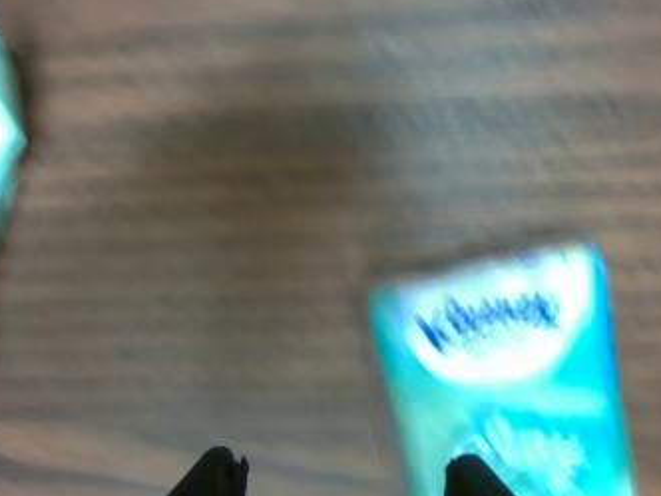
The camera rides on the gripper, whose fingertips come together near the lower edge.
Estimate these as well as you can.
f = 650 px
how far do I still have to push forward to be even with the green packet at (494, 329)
6.5 cm
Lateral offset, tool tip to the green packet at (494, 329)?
3.2 cm right
